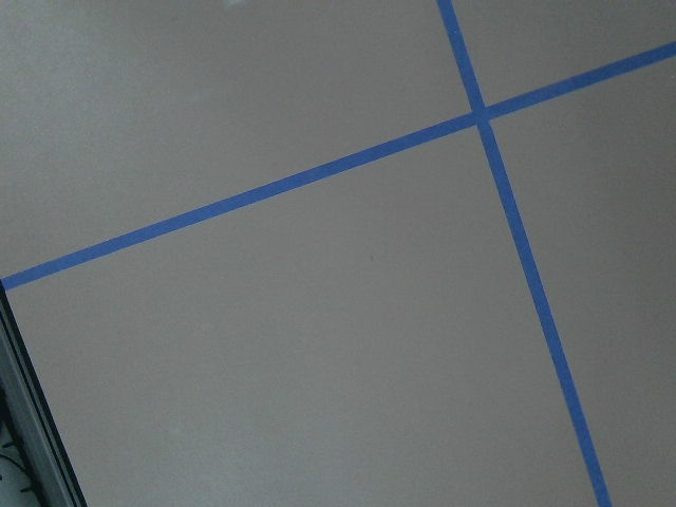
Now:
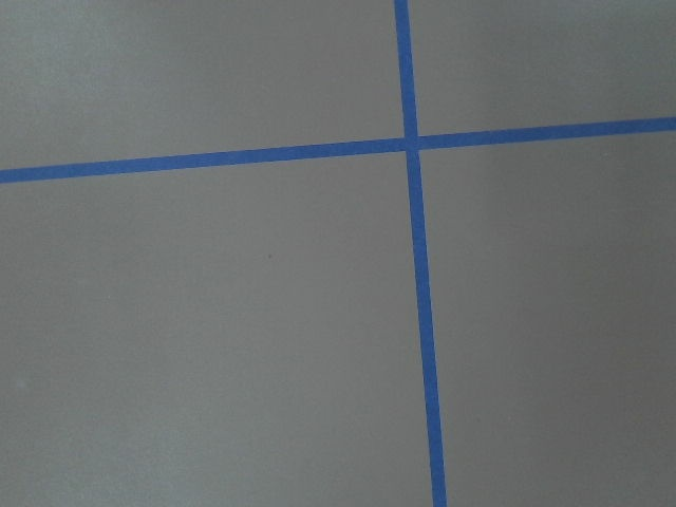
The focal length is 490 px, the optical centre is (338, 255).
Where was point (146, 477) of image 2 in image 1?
[310, 485]
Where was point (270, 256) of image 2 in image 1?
[371, 258]
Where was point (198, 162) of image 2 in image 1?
[280, 188]
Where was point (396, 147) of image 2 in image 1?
[466, 123]
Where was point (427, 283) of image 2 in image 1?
[527, 246]
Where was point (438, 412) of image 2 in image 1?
[566, 363]
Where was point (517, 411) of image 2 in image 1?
[640, 344]
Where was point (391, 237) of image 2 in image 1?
[482, 211]
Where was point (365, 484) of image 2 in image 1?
[512, 444]
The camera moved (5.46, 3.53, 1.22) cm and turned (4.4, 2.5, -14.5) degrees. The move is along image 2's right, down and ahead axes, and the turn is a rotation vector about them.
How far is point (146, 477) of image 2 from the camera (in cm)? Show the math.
Match in image 1: (310, 485)
Lens distortion: small
With the camera's turn undone = (310, 485) rotated by (-4.4, -2.5, 14.5) degrees = (223, 516)
Disparity in x = 223 - 146 = 77 px
Pixels from centre = 223 - 338 = -115 px
Depth = (focal length · move right - pixels from centre · move ahead) / disparity = (490 · 5.46 - (-115) · 1.22) / 77 = (2675.4 - (-140.3)) / 77 = 2815.7 / 77 = 36.6 cm
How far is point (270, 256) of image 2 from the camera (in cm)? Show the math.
Match in image 1: (371, 258)
Lens distortion: small
With the camera's turn undone = (371, 258) rotated by (-4.4, -2.5, 14.5) degrees = (343, 301)
Disparity in x = 343 - 270 = 73 px
Pixels from centre = 343 - 338 = 5 px
Depth = (focal length · move right - pixels from centre · move ahead) / disparity = (490 · 5.46 - 5 · 1.22) / 73 = (2675.4 - 6.1) / 73 = 2669.3 / 73 = 36.6 cm
